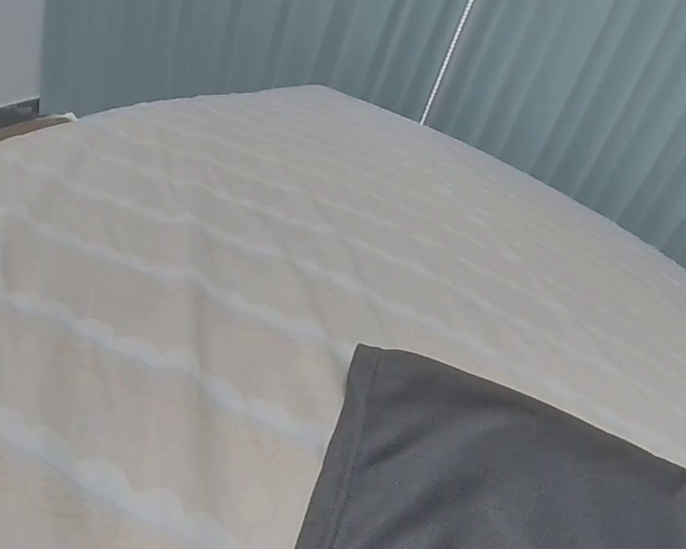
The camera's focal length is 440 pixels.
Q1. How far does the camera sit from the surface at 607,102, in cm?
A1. About 134.4 cm

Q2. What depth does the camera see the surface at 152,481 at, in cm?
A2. About 16.1 cm

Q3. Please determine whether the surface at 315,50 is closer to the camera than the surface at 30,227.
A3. No

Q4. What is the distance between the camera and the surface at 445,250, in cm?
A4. About 47.8 cm

